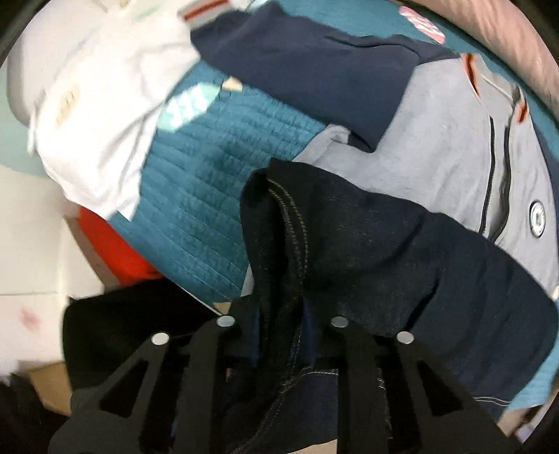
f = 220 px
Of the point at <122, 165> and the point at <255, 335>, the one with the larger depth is the point at <122, 165>.
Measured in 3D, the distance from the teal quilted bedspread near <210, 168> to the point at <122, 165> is 5.8 in.
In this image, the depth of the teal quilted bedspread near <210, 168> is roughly 9.3 in.
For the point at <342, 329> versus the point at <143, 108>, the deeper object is the point at <143, 108>.
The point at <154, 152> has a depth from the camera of 10.0 in.
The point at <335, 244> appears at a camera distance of 6.5 in.
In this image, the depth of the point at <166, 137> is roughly 9.9 in.
